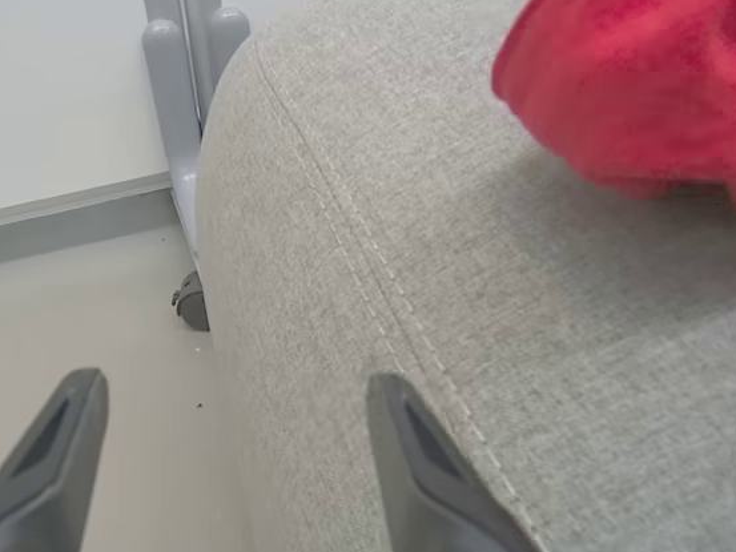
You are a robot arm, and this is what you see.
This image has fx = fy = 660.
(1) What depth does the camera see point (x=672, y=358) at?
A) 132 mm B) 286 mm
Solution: A) 132 mm
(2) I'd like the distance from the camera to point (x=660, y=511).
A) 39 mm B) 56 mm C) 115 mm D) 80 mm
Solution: C) 115 mm
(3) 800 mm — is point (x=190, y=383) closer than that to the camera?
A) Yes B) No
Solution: A) Yes
